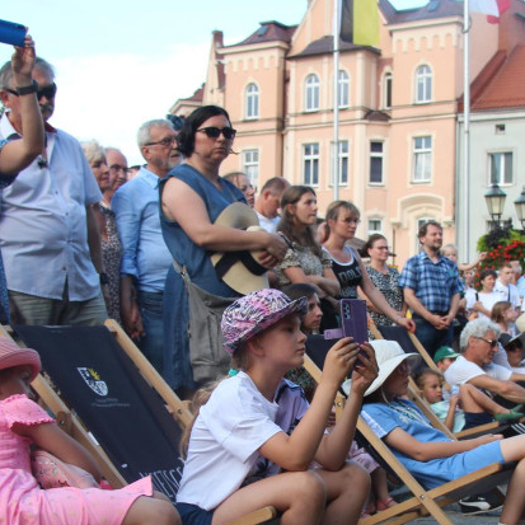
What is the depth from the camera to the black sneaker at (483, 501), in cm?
723.8
